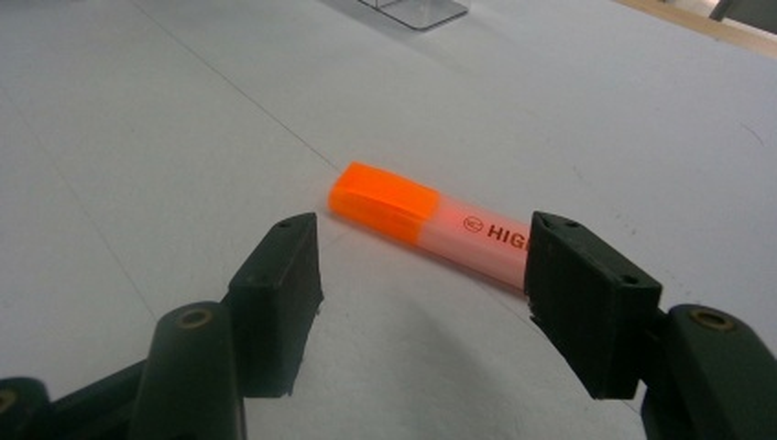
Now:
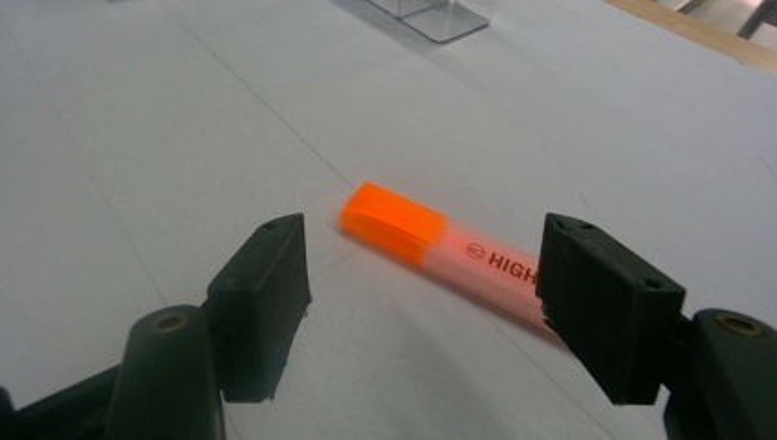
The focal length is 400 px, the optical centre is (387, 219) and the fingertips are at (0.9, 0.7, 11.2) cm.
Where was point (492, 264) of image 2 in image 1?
[491, 236]
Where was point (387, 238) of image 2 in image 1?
[379, 217]
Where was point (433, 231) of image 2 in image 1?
[428, 208]
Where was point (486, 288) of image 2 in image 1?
[486, 262]
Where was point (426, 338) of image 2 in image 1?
[427, 318]
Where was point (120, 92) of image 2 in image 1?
[88, 88]
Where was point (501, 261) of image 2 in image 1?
[500, 232]
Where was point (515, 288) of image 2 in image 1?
[517, 259]
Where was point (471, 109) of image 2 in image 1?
[457, 90]
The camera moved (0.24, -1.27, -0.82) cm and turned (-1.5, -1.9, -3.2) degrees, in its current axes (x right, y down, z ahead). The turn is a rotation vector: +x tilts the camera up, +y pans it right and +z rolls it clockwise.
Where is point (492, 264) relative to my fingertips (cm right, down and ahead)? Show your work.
Same point in image 1: (491, 236)
Lens distortion: small
Without the rotation = (491, 236) rotated by (1.5, 1.9, 3.2) degrees = (504, 232)
Parallax in y = 232 − 264 = -32 px
Pixels from centre = 232 − 219 = 13 px
Depth = (focal length × move down − pixels from centre × move ahead) ÷ parallax = (400 × (-1.27) − 13 × (-0.82)) ÷ (-32) = (-508 − (-10.66)) ÷ (-32) = -497.34 ÷ (-32) = 15.5 cm
Right of the camera = (x − centre x) × depth ÷ focal length = (492 − 387) × 15.5 ÷ 400 = 4.1 cm
Down from the camera = (y − centre y) × depth ÷ focal length = (264 − 219) × 15.5 ÷ 400 = 1.7 cm
Offset = (right, down, depth) − fingertips = (4.1, 1.7, 15.5) − (0.9, 0.7, 11.2) = (3.2, 1.0, 4.3) cm
Between the fingers? no
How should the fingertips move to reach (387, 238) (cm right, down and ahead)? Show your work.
Same point in image 1: (379, 217)
Lens distortion: small
Without the rotation = (379, 217) rotated by (1.5, 1.9, 3.2) degrees = (393, 206)
Parallax in y = 206 − 238 = -32 px
Pixels from centre = 206 − 219 = -13 px
Depth = (focal length × move down − pixels from centre × move ahead) ÷ parallax = (400 × (-1.27) − (-13) × (-0.82)) ÷ (-32) = (-508 − 10.66) ÷ (-32) = -518.66 ÷ (-32) = 16.2 cm
Right of the camera = (x − centre x) × depth ÷ focal length = (387 − 387) × 16.2 ÷ 400 = 0.0 cm
Down from the camera = (y − centre y) × depth ÷ focal length = (238 − 219) × 16.2 ÷ 400 = 0.8 cm
Offset = (right, down, depth) − fingertips = (0.0, 0.8, 16.2) − (0.9, 0.7, 11.2) = (-0.9, 0.1, 5.0) cm
Between the fingers? no
